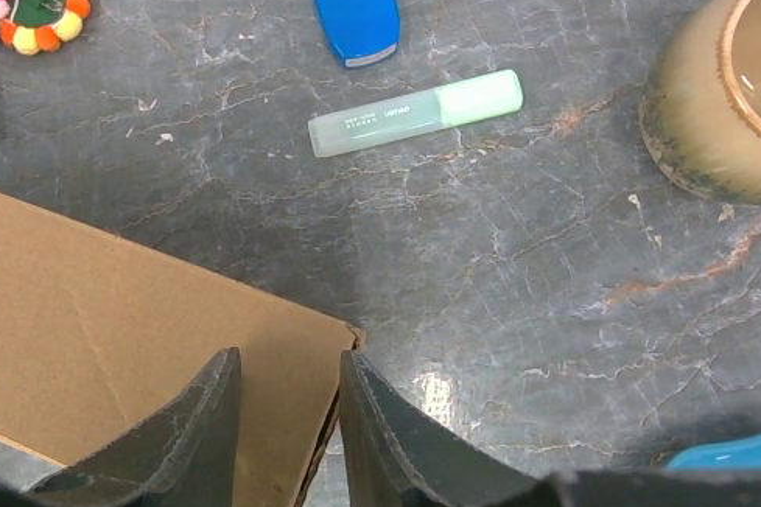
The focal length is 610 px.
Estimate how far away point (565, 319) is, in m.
0.328
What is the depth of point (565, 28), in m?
0.341
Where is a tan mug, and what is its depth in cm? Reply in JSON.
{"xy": [721, 95], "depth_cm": 24.7}
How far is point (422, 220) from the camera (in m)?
0.342
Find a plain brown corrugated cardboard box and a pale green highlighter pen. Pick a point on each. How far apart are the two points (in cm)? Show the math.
Plain brown corrugated cardboard box: pixel (14, 321), depth ≈ 16.1 cm
Pale green highlighter pen: pixel (492, 95), depth ≈ 32.6 cm
Gap across the image ≈ 21.1 cm
Depth gap = 32.6 - 16.1 = 16.5 cm
Distance = √(gap across the image² + depth gap²) = √(21.1² + 16.5²) = 26.8 cm
